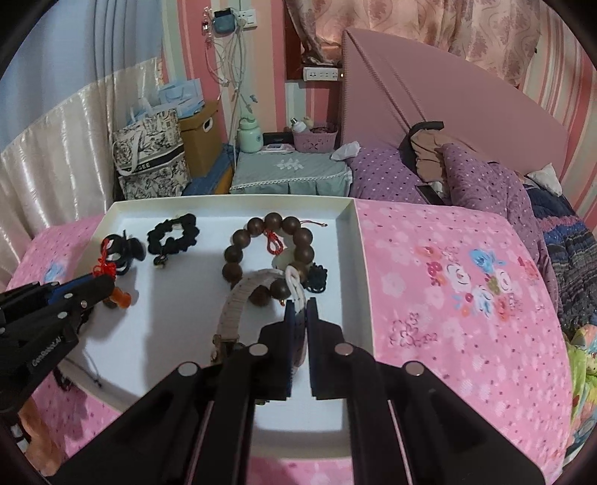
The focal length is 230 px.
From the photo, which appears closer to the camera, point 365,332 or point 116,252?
point 365,332

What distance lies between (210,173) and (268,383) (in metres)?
0.99

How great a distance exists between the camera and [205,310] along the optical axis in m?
0.21

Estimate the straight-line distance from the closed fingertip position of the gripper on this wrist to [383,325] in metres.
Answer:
0.11

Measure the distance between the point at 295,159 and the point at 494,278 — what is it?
0.91 meters

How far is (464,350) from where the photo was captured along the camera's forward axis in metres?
0.16

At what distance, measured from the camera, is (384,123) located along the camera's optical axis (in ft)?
2.85

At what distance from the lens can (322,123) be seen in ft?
3.32

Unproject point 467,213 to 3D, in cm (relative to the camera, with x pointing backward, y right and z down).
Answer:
(-29.5, 27.2, -5.0)

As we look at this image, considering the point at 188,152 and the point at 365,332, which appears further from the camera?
the point at 188,152

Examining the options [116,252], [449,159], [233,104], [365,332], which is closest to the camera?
[365,332]

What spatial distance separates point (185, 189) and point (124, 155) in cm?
29.4

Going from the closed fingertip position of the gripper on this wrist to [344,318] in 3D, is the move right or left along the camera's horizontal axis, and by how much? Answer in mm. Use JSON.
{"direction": "right", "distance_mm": 41}

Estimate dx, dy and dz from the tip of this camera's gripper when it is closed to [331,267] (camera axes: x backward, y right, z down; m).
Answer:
(-0.107, 0.032, -0.013)

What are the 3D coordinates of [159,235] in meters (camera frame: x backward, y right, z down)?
(-0.243, -0.170, -0.012)

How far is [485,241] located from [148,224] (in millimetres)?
488

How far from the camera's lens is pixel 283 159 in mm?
975

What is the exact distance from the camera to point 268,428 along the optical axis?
0.468ft

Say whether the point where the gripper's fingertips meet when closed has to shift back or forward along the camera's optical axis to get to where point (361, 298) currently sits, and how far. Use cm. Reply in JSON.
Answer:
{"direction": "forward", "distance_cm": 6.5}

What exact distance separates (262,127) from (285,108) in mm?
147

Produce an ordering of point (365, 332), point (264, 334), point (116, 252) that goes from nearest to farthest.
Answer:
point (264, 334) < point (365, 332) < point (116, 252)

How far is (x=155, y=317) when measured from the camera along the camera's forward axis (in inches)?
7.77

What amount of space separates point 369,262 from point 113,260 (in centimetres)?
30.1

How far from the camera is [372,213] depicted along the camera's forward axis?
0.28 meters

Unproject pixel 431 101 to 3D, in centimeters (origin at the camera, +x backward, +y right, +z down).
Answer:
(-76.8, 60.6, -65.7)

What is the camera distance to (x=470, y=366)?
15.3 centimetres

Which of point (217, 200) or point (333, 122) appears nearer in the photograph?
point (217, 200)
